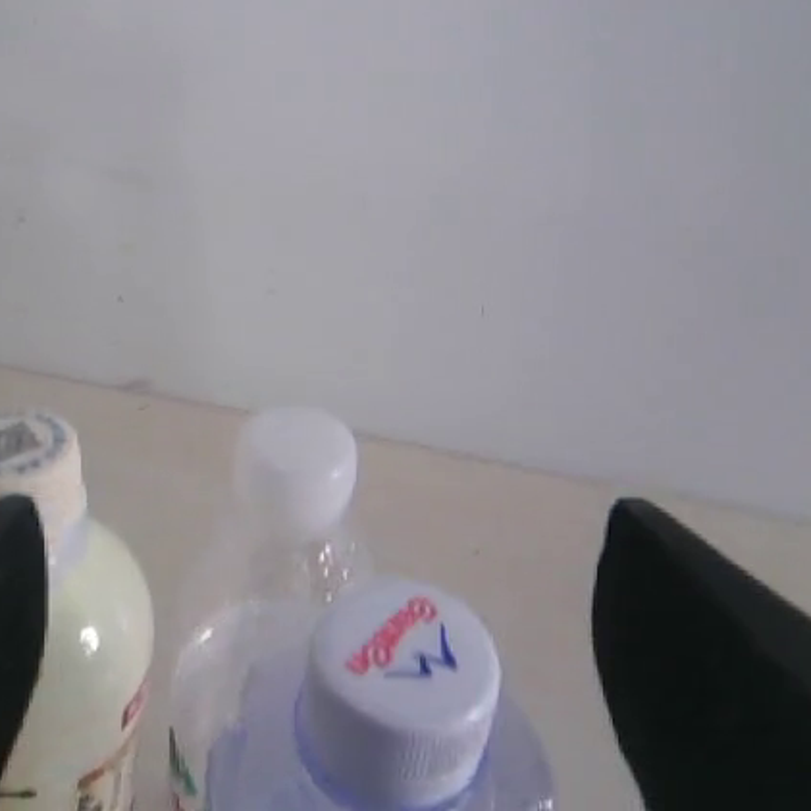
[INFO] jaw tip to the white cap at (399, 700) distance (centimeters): 4
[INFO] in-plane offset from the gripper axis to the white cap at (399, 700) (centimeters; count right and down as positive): [1, 4]
